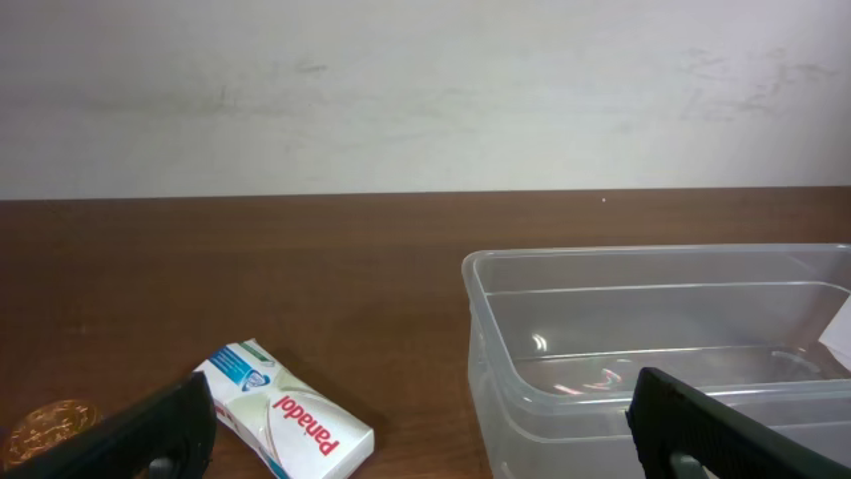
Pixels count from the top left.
how far is the container at <716, 313> away from the gripper tips
A. 13 inches
B. 26 inches
C. 93 inches
D. 49 inches
Answer: A.
